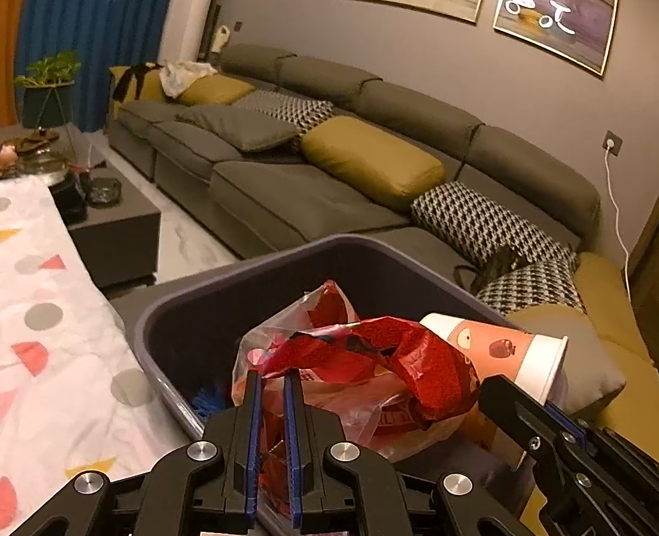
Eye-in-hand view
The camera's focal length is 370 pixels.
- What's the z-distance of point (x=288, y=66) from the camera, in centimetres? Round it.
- around 199 cm
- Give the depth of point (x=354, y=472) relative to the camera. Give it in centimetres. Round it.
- around 7 cm
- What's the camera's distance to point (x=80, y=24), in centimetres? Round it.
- around 185 cm
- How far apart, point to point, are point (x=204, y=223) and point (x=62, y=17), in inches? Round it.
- around 88 in
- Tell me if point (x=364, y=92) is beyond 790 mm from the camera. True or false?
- true
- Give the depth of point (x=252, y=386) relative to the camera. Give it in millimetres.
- around 97 mm
